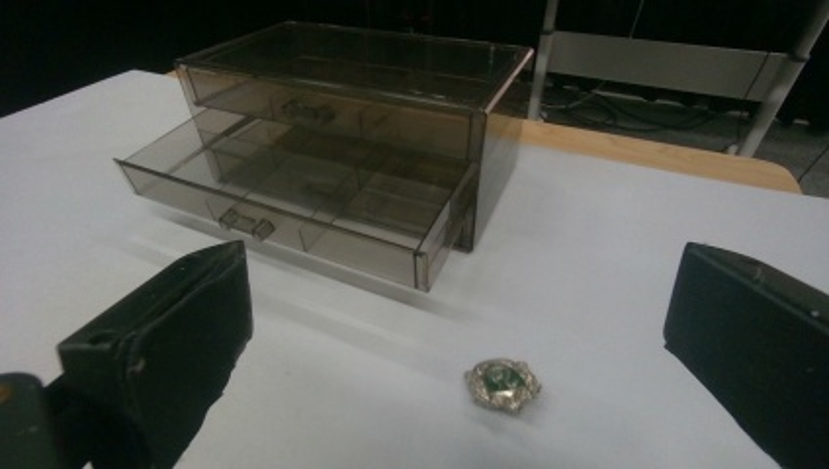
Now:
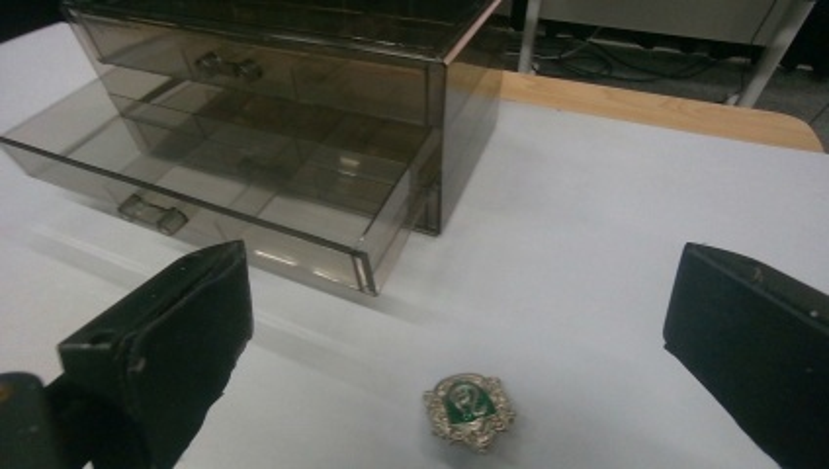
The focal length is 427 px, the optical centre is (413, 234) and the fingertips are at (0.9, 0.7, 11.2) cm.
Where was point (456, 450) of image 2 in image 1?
[492, 415]
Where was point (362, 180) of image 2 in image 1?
[409, 205]
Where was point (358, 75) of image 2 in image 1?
[406, 120]
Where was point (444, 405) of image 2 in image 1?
[483, 380]
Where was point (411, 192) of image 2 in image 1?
[452, 214]
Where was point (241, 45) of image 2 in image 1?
[317, 94]
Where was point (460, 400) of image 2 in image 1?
[495, 377]
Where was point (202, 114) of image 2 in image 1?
[274, 147]
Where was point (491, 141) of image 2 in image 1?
[512, 177]
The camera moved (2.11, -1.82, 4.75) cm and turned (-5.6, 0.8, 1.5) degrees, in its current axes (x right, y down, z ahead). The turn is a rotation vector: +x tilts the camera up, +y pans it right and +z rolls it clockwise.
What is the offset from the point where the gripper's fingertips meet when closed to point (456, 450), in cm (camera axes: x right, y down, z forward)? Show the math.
Same point in image 1: (492, 415)
Lens distortion: small
Without the rotation = (492, 415) rotated by (5.6, -0.8, -1.5) degrees = (487, 365)
Parallax in y = 365 - 450 = -85 px
Pixels from centre = 365 - 234 = 131 px
Depth = (focal length * move down - pixels from centre * move ahead) / parallax = (427 * (-1.82) - 131 * 4.75) / (-85) = (-777.14 - 622.25) / (-85) = -1399.39 / (-85) = 16.5 cm
Right of the camera = (x - centre x) * depth / focal length = (456 - 413) * 16.5 / 427 = 1.7 cm
Down from the camera = (y - centre y) * depth / focal length = (450 - 234) * 16.5 / 427 = 8.3 cm
From the fingertips = (right, down, depth) - fingertips = (1.7, 8.3, 16.5) - (0.9, 0.7, 11.2) = (0.8, 7.6, 5.3) cm
Would the fingertips close on that exact spot? no
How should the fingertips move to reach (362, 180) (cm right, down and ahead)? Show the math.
Same point in image 1: (409, 205)
Lens distortion: small
Without the rotation = (409, 205) rotated by (5.6, -0.8, -1.5) degrees = (402, 163)
Parallax in x = 402 - 362 = 40 px
Pixels from centre = 402 - 413 = -11 px
Depth = (focal length * move right - pixels from centre * move ahead) / parallax = (427 * 2.11 - (-11) * 4.75) / 40 = (900.97 - (-52.25)) / 40 = 953.22 / 40 = 23.8 cm
Right of the camera = (x - centre x) * depth / focal length = (362 - 413) * 23.8 / 427 = -2.8 cm
Down from the camera = (y - centre y) * depth / focal length = (180 - 234) * 23.8 / 427 = -3.0 cm
From the fingertips = (right, down, depth) - fingertips = (-2.8, -3.0, 23.8) - (0.9, 0.7, 11.2) = (-3.7, -3.7, 12.6) cm
Would the fingertips close on that exact spot? no
